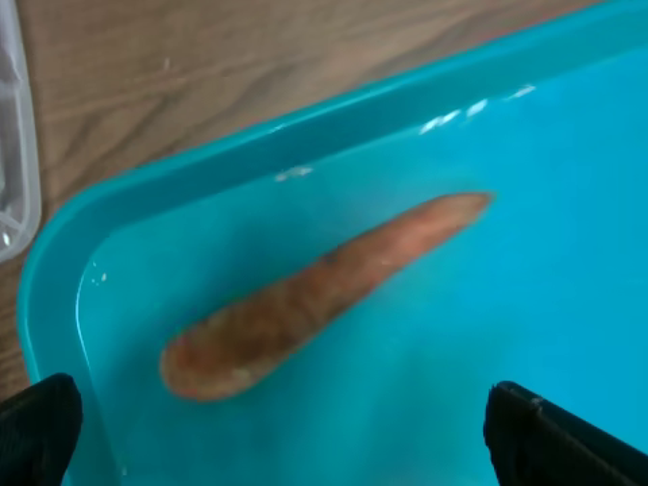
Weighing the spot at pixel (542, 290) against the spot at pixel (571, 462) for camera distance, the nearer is the spot at pixel (571, 462).
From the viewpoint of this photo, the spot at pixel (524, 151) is 6.8 inches away.
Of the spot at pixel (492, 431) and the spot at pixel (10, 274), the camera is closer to the spot at pixel (492, 431).
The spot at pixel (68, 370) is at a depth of 6.2 inches.
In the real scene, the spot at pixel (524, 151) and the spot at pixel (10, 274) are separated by 8.4 inches, point to point.
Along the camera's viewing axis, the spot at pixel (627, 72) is 6.9 inches out.
